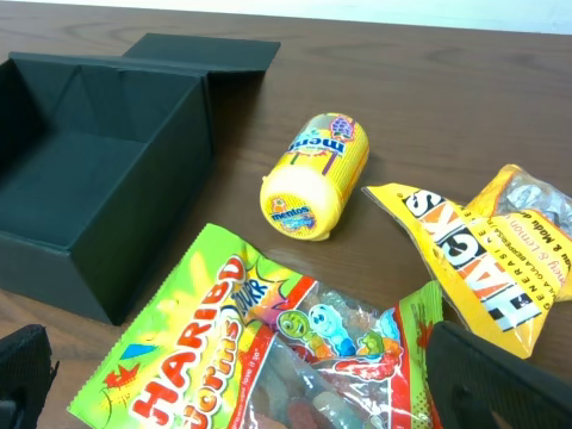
the yellow can length:
10 centimeters
the yellow bag range from camera:
20 centimeters
the yellow can width estimate:
5 centimeters
Euclidean distance the yellow can at 311,180 to the yellow bag at 517,249:
12 centimeters
